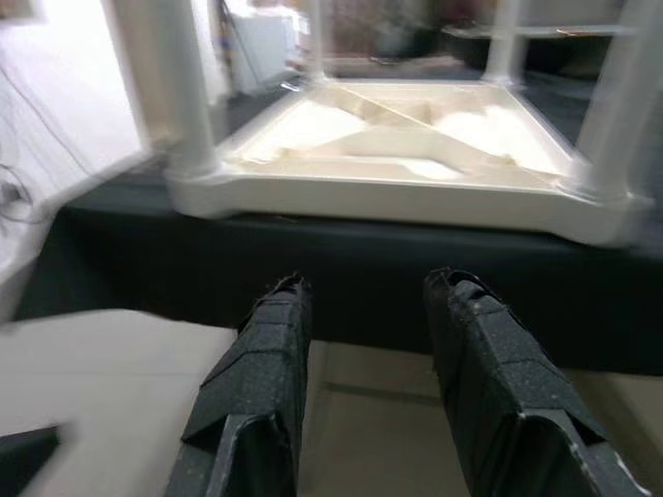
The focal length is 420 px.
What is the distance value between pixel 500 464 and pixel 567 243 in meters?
0.26

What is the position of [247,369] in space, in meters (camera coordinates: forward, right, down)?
(0.068, -0.014, 0.020)

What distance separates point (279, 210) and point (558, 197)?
0.654ft

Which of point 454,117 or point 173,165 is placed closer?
point 173,165

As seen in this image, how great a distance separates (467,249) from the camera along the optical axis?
0.953ft

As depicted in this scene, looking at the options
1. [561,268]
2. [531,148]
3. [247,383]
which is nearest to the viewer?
[247,383]

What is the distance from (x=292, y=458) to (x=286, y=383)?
0.01 meters

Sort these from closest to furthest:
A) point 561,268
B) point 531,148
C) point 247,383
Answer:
1. point 247,383
2. point 561,268
3. point 531,148

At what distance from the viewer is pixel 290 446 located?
2.53 inches

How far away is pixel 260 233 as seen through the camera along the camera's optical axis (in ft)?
1.05

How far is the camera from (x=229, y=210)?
0.33 m

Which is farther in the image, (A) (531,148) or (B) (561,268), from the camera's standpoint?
(A) (531,148)

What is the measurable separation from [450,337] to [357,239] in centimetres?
22.0

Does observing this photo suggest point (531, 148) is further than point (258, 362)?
Yes

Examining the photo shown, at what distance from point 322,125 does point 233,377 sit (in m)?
0.47

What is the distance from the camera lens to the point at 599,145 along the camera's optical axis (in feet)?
0.85

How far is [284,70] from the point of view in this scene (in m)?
0.84

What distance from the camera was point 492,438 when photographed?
6.6 centimetres

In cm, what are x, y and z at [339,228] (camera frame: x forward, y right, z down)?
(31.4, 0.5, -1.1)

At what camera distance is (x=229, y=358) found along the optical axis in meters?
0.07

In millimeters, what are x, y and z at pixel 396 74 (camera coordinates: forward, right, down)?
(812, 124, -327)

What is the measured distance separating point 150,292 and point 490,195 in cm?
28.8

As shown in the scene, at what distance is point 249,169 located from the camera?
13.07 inches
